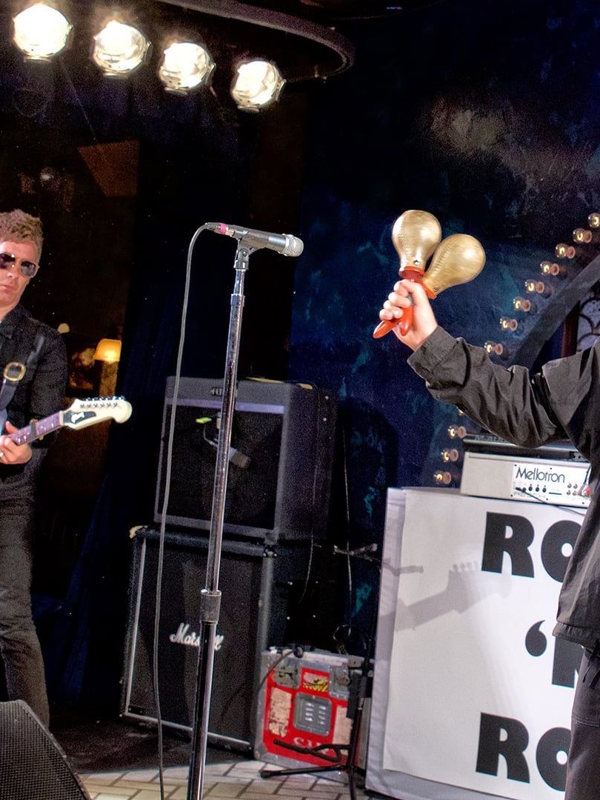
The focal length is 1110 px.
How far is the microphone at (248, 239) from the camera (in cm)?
268.6
